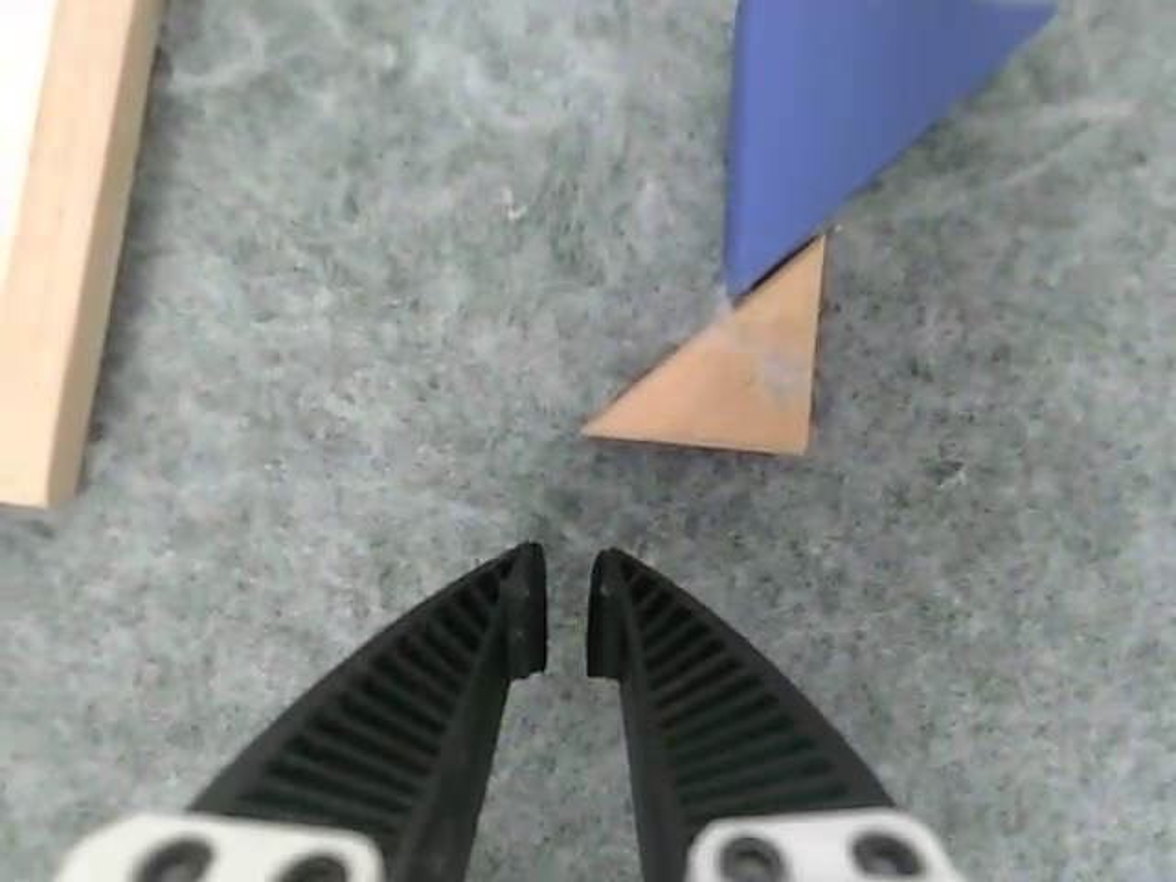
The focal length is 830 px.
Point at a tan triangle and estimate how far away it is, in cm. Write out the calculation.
Position in the image: (732, 390)
Edges: (701, 333), (798, 453)
Apparent size = sqrt((798 - 701)^2 + (453 - 333)^2) = 154 px
True size ≈ 2.4 cm
Distance = focal length * true size / apparent size = 830 * 2.4 / 154 = 12.9 cm
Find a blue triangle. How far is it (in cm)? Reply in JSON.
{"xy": [842, 81], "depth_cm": 12.7}
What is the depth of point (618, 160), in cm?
13.3
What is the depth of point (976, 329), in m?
0.142
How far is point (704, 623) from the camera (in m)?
0.108
